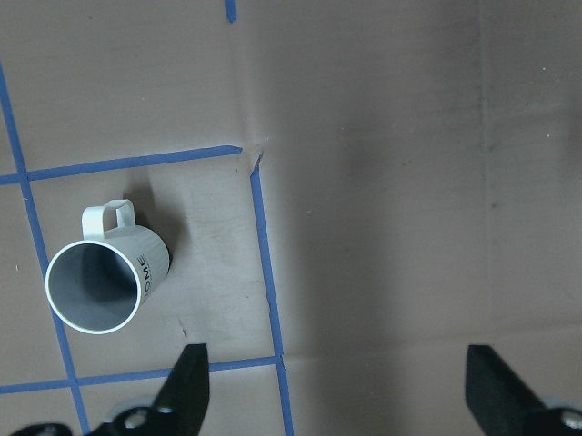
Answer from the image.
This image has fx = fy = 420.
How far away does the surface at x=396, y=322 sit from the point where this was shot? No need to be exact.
Looks like 47 centimetres.
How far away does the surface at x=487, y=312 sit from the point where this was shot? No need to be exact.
Looks like 47 centimetres.
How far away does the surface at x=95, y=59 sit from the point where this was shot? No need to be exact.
Looks like 42 centimetres.
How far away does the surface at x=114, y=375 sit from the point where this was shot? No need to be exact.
Looks like 48 centimetres.
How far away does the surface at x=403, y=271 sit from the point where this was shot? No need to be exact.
Looks like 46 centimetres.
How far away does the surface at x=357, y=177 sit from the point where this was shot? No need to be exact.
Looks like 44 centimetres.
